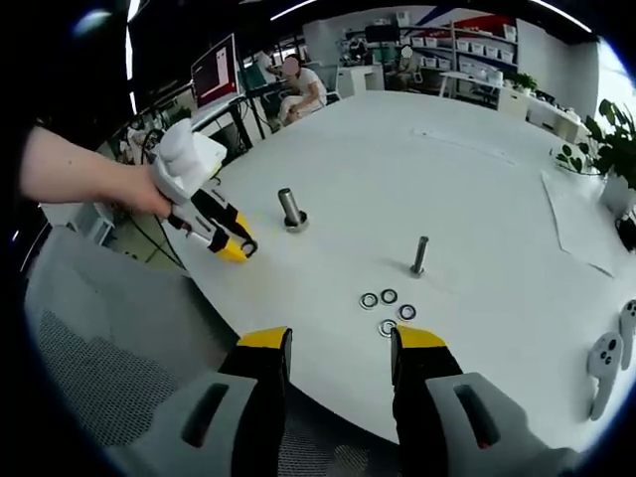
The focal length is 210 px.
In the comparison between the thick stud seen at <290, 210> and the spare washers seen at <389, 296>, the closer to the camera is the spare washers.
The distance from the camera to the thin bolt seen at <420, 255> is 0.203 m.
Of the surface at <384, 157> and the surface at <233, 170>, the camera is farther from the surface at <233, 170>.
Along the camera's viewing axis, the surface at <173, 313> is 0.219 m out.
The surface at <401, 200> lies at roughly 0.318 m from the camera.
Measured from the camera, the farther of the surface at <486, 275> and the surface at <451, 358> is the surface at <486, 275>.
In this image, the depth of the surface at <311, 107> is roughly 2.012 m.
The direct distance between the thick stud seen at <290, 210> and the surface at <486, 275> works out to 0.274 m.
